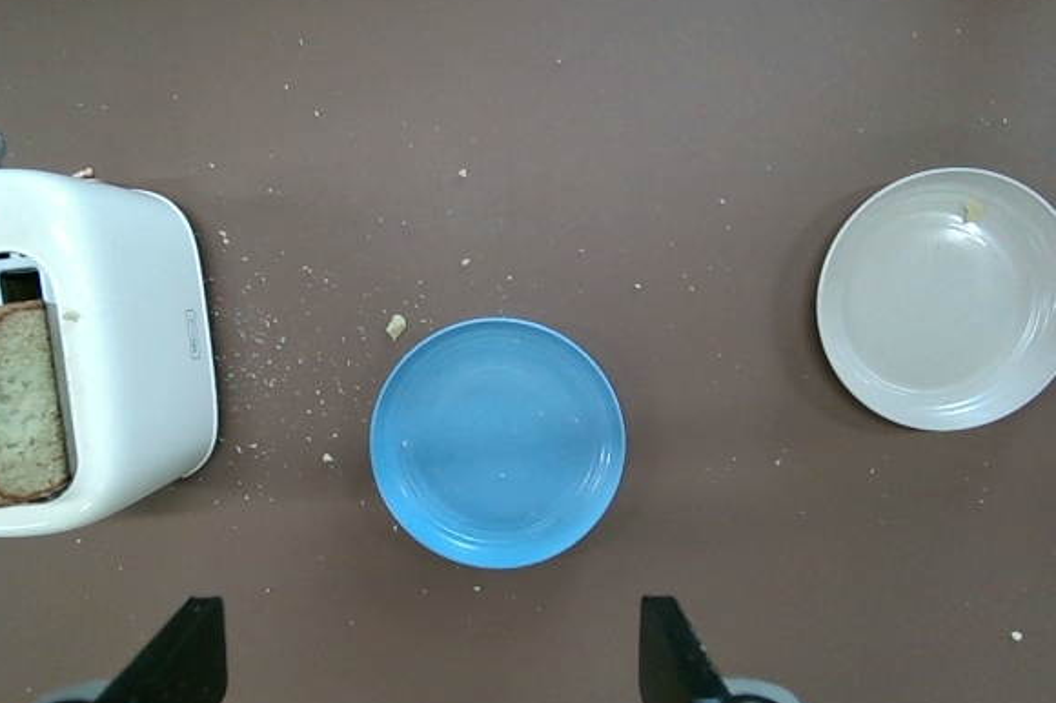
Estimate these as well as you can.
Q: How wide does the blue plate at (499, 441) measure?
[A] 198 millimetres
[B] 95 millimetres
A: [A] 198 millimetres
